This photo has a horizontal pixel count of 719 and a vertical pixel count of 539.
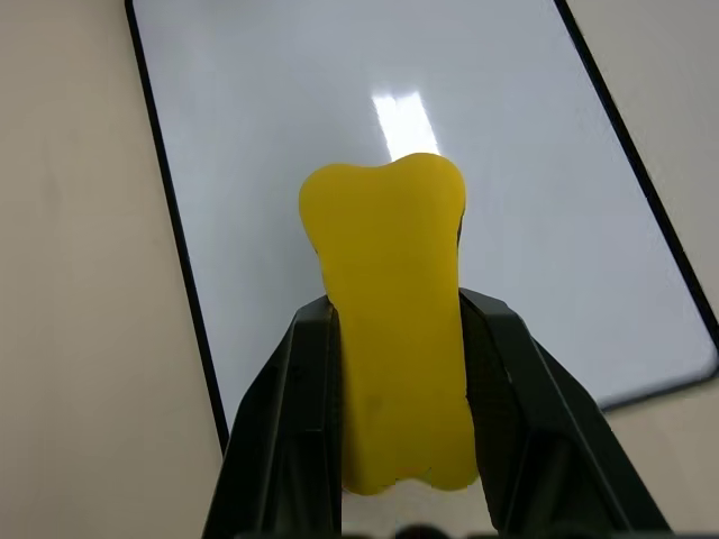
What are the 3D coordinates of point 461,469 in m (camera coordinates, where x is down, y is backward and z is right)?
(0.036, -0.080, 0.019)

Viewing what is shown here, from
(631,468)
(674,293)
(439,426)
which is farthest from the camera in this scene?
(674,293)

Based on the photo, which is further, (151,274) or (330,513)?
(151,274)

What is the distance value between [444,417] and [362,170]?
0.05m

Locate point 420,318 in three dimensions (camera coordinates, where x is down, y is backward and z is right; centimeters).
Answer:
(0.9, -8.5, 1.3)

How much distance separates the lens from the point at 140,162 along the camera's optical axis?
0.20 metres

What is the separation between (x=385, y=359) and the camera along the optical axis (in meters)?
0.08

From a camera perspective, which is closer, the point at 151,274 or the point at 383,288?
the point at 383,288

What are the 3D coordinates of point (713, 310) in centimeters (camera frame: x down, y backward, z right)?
(1.6, -17.4, 14.3)

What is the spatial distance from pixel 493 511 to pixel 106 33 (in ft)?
0.82

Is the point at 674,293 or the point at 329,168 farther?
the point at 674,293

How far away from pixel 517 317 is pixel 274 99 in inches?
6.62

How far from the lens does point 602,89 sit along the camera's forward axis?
0.633 feet

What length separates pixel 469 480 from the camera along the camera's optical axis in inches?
3.13

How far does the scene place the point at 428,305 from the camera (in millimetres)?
85

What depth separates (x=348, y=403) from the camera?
0.08m

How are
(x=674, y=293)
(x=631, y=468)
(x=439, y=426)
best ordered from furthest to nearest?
1. (x=674, y=293)
2. (x=439, y=426)
3. (x=631, y=468)

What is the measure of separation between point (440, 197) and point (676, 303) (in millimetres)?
142

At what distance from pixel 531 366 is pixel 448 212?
0.04 m

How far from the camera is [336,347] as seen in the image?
7.9 cm

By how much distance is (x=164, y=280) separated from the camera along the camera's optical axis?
0.621 feet

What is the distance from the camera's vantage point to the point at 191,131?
0.677ft

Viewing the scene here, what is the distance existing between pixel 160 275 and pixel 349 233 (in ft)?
0.42
